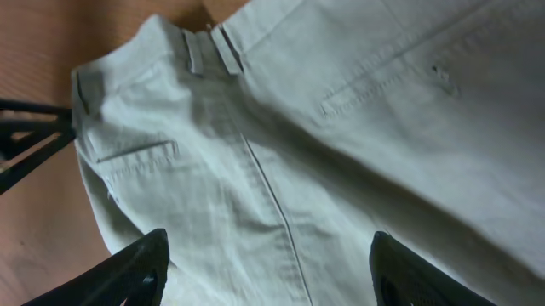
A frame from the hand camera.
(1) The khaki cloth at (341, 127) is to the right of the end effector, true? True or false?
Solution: True.
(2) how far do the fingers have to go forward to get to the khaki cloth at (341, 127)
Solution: About 11.2 centimetres.
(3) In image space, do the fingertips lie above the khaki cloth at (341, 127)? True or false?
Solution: False.
